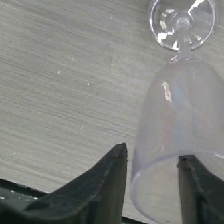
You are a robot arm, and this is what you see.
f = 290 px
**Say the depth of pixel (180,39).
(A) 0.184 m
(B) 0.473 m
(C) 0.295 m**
C

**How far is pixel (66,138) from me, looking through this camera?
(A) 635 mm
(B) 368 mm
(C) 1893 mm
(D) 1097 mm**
B

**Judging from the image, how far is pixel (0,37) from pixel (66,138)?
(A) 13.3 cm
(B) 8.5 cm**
A

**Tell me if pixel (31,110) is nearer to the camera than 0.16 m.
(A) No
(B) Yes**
A

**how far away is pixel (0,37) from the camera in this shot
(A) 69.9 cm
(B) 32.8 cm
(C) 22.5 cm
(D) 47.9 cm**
B

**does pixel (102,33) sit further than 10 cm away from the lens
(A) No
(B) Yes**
B

